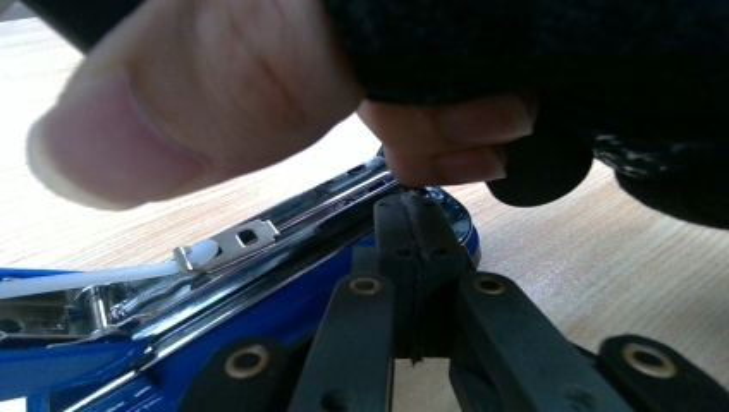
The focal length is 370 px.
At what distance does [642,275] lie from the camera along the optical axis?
0.13 metres

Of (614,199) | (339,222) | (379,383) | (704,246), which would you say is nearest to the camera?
(379,383)

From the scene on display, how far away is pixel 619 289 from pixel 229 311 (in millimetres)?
121

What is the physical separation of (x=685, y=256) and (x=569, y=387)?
0.12 meters

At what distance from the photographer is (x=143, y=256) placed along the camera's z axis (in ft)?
0.46

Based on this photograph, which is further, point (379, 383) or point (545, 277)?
point (545, 277)

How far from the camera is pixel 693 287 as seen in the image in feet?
0.40

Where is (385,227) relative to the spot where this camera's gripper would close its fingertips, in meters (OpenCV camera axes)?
(-0.004, -0.002, -0.016)

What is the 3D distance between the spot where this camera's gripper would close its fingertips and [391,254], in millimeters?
28

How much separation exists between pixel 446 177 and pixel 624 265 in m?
0.10

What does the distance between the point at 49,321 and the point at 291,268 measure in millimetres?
52

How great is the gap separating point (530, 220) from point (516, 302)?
84mm

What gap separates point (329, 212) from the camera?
0.354 ft

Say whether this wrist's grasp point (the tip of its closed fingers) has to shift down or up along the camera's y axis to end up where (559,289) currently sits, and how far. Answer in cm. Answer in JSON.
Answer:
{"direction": "down", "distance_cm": 2.0}

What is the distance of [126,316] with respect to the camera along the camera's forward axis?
0.277ft

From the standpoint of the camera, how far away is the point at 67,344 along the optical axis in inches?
2.96

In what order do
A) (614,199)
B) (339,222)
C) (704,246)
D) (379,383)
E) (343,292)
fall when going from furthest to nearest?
(614,199)
(704,246)
(339,222)
(343,292)
(379,383)

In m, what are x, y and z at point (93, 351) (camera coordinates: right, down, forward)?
(-0.056, 0.030, 0.077)

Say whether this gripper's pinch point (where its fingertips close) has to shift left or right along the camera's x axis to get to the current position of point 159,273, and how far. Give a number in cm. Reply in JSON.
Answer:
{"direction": "left", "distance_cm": 6.0}

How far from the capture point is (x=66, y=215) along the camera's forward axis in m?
0.16

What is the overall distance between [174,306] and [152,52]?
7.5cm

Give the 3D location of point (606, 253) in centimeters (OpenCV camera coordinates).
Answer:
(8.7, 1.7, 13.4)

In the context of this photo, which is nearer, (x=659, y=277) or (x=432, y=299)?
(x=432, y=299)

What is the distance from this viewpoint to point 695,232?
13.9 cm

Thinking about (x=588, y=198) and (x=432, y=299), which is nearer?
(x=432, y=299)

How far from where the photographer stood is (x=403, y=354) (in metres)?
0.09

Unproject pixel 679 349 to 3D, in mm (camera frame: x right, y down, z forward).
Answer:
(91, 41, 106)
